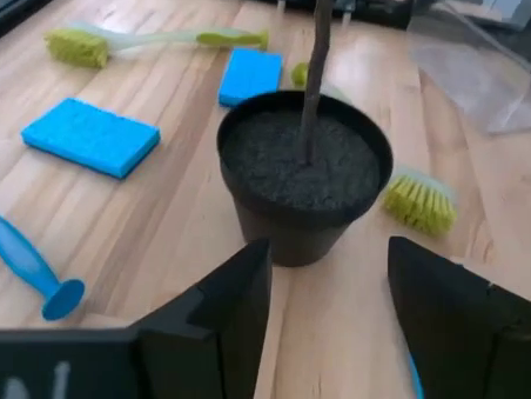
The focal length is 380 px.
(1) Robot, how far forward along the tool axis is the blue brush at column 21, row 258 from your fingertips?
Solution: 12.7cm.
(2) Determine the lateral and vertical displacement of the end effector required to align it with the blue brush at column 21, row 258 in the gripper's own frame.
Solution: 19.8cm to the left and 7.5cm down.
